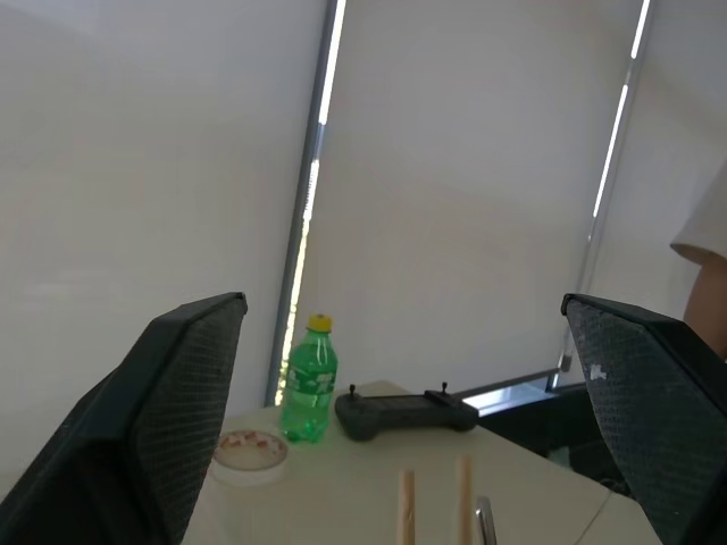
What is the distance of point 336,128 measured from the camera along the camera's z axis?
89.3cm

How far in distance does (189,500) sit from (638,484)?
7.5cm

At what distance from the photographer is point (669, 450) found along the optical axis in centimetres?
6.8

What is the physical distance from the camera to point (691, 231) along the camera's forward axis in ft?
2.313

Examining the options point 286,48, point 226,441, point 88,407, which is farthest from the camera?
point 286,48

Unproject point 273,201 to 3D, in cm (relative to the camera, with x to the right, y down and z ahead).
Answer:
(-16.5, -13.9, 82.6)

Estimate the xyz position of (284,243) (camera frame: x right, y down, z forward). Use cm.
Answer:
(-15.0, -6.4, 86.2)

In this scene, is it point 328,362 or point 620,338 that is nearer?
point 620,338

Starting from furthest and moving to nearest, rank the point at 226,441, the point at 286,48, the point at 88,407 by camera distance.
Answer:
the point at 286,48, the point at 226,441, the point at 88,407

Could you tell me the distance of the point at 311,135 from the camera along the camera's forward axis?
85.5 centimetres

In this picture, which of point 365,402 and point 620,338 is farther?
point 365,402

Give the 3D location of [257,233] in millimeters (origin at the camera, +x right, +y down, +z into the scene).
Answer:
(-193, -79, 820)

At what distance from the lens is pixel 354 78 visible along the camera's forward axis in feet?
2.920

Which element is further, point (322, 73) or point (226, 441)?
point (322, 73)

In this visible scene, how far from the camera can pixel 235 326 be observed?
0.325 feet

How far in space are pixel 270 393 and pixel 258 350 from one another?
10.4 cm

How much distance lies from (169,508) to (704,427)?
0.255 ft

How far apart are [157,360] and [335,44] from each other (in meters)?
0.901

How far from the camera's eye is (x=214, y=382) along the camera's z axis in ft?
0.277

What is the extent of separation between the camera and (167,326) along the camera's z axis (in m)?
0.074

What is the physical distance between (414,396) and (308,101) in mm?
564

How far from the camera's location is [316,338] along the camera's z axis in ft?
1.923

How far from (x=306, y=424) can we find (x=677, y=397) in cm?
54.2
